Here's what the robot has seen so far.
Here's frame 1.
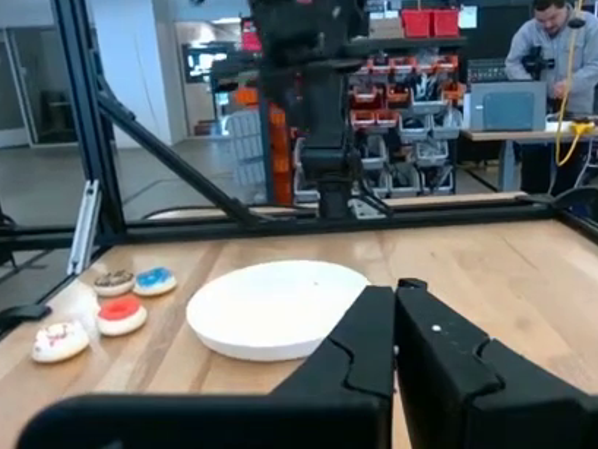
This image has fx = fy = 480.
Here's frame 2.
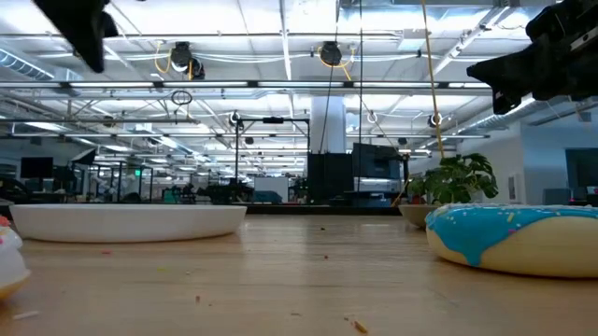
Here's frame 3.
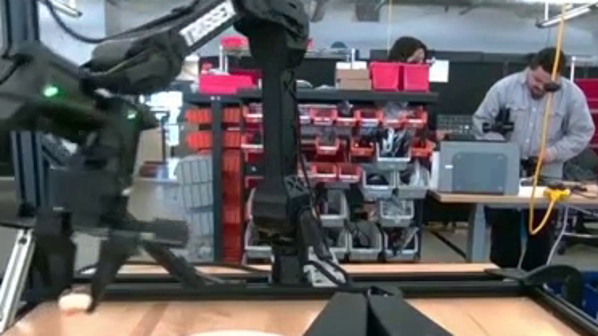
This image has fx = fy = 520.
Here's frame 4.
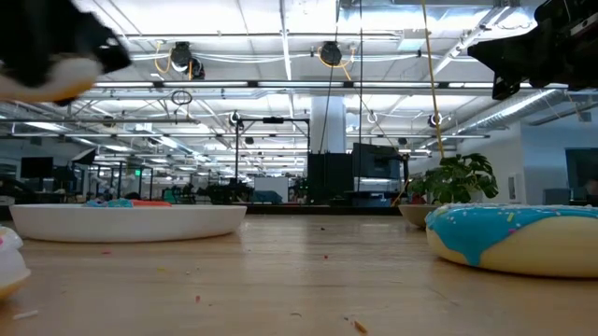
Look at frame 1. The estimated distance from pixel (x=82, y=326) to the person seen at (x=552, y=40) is 8.7 feet.
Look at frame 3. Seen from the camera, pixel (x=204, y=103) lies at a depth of 9.3 feet.
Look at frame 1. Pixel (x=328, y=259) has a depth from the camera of 2.2 feet.
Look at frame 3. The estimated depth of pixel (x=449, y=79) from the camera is 16.3 feet.
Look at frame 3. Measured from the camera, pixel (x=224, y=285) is 2.6 feet away.
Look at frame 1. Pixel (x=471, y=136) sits 7.4 feet from the camera.
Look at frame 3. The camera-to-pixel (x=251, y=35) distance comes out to 2.4 feet.
